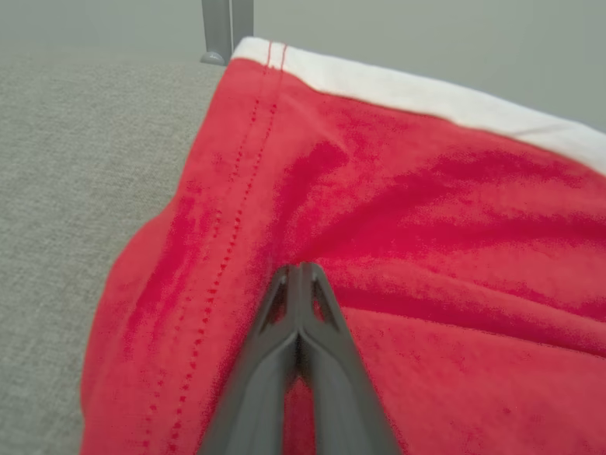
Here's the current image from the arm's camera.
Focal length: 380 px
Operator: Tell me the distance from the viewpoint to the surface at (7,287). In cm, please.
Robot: 11.8 centimetres
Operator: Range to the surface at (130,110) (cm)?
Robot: 20.3 centimetres
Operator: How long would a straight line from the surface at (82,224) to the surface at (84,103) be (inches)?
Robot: 3.9 inches
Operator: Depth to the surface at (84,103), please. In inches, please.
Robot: 8.0 inches
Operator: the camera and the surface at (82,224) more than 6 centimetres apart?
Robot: yes
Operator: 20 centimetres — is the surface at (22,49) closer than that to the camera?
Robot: no
